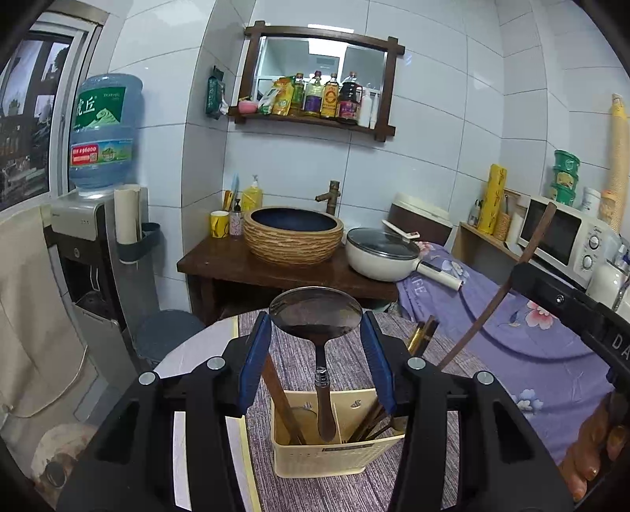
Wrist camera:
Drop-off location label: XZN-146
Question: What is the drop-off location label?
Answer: The drop-off location label is XZN-146.

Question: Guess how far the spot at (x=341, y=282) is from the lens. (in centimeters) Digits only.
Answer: 82.2

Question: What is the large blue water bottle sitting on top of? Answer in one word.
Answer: Dispenser

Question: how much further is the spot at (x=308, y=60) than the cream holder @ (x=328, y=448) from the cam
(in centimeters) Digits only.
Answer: 71.4

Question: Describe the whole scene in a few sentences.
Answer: A gripper with blue pads on its black fingers is in front of a cream utensil holder that stands on a table with a grey striped cloth. Behind it, a woven-looking basin and a white pan with a lid sit on a dark wooden counter, below a wood-framed mirror with a shelf of bottles. A water dispenser stands on the left, and a white microwave and a purple floral cloth are on the right.

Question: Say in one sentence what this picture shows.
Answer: A black two-fingered gripper reaches toward a utensil holder with a ladle in it on a cloth-covered table, in a white-tiled room with a basin, a pan and a water dispenser.

